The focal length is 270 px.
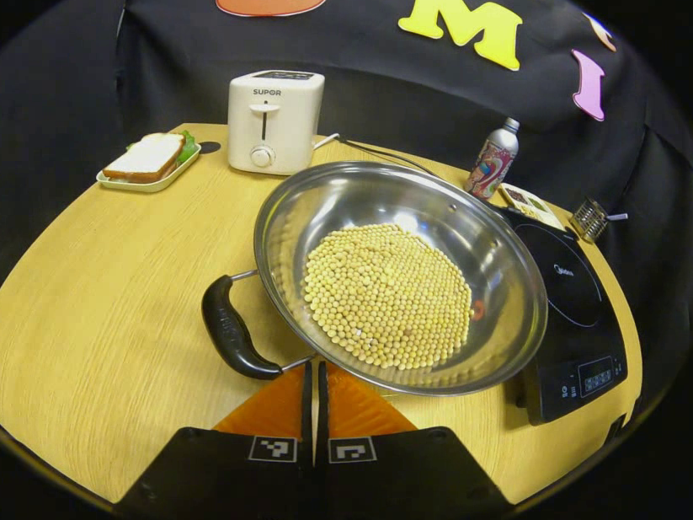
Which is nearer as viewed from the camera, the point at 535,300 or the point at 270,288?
the point at 270,288

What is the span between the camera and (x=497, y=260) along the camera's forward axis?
0.839ft

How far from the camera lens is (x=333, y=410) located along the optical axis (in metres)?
0.096

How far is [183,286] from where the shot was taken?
0.673 feet

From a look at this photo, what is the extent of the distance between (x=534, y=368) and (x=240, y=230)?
0.325 m

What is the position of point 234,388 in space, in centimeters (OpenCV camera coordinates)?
(-7.7, 10.4, 15.9)

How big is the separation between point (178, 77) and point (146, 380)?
2.275 ft

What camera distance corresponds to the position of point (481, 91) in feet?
1.609

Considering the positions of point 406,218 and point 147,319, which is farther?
point 406,218

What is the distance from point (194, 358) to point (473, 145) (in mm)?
777

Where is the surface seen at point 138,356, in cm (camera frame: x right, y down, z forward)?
(-15.7, 8.7, 14.9)

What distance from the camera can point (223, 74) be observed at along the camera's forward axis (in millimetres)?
427

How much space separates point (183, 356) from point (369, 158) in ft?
1.506

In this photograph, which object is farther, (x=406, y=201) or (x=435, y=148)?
(x=435, y=148)

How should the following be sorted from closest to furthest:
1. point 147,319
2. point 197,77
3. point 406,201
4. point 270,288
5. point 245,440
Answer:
point 245,440, point 270,288, point 147,319, point 406,201, point 197,77

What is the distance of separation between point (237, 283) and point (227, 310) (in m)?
0.087

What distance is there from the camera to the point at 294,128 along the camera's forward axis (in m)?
0.298

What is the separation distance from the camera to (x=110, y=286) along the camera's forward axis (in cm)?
17.8

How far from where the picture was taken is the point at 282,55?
1.376ft

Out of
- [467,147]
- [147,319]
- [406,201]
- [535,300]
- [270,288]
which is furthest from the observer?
[467,147]

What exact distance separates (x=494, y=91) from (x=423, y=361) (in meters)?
0.727

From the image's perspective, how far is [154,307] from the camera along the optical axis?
183 millimetres

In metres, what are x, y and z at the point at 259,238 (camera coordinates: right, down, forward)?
(-0.058, -0.016, 0.174)
